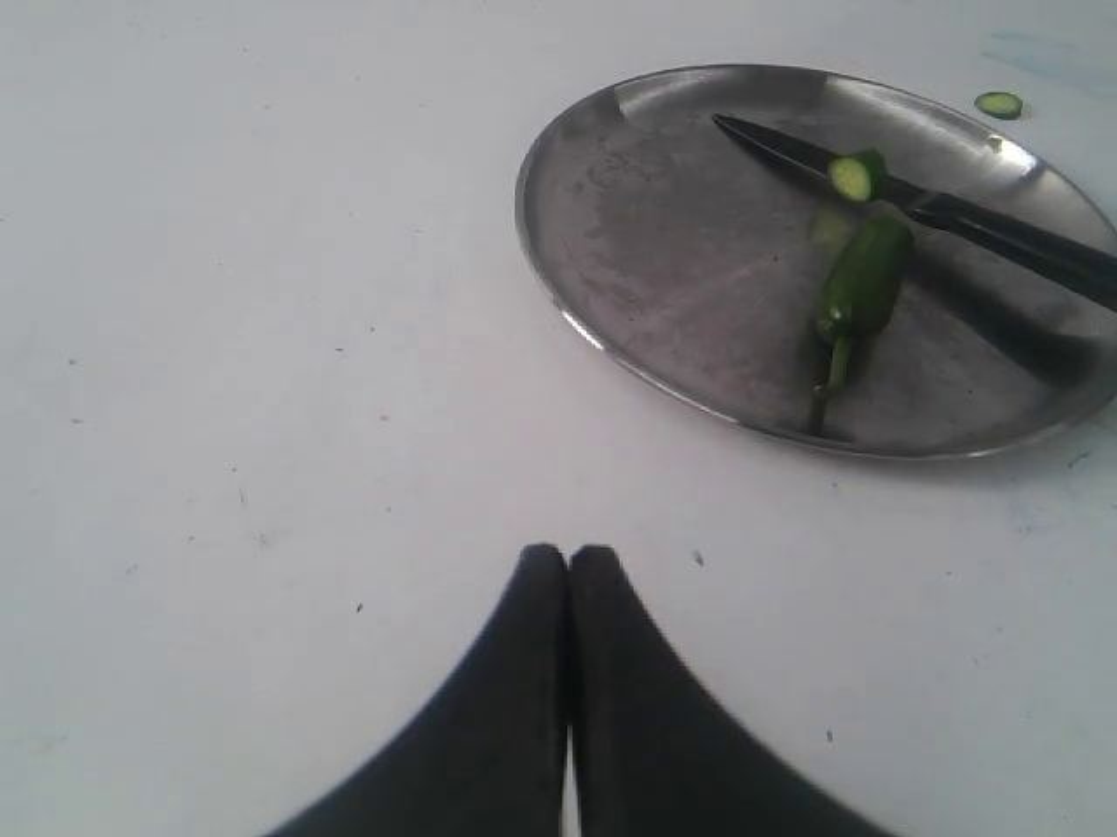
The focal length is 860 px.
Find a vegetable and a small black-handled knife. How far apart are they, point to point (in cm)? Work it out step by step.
Vegetable: pixel (1002, 105), depth ≈ 45.1 cm
Small black-handled knife: pixel (1060, 260), depth ≈ 33.2 cm
Gap across the image ≈ 10.5 cm
Depth gap = 45.1 − 33.2 = 11.9 cm
Total distance = √(gap across the image² + depth gap²) = √(10.5² + 11.9²) = 15.9 cm
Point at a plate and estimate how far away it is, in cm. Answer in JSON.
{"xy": [685, 253], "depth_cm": 34.2}
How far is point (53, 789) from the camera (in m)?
0.182
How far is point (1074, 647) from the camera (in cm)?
23.1
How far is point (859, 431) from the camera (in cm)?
27.9
